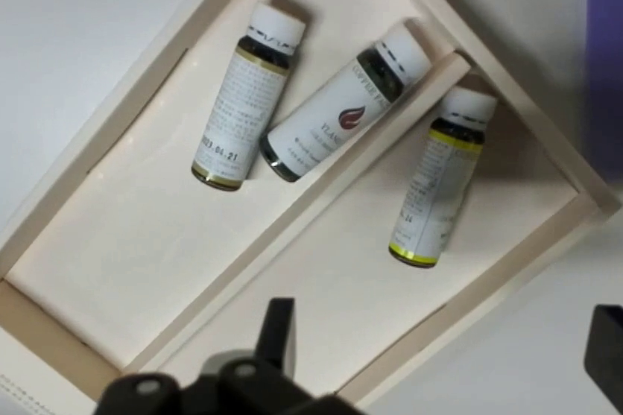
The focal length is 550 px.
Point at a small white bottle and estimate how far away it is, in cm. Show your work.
Location: (467, 106)
Edge pixels: (410, 265), (473, 90)
Size in pixels = sqrt((473 - 410)**2 + (265 - 90)**2) = 186 px
Real size ~ 7.8 cm
Distance = focal length * real size / size in pixels = 550 * 7.8 / 186 = 23.1 cm
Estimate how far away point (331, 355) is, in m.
0.29
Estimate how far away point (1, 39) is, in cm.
24.3
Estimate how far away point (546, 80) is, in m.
0.23
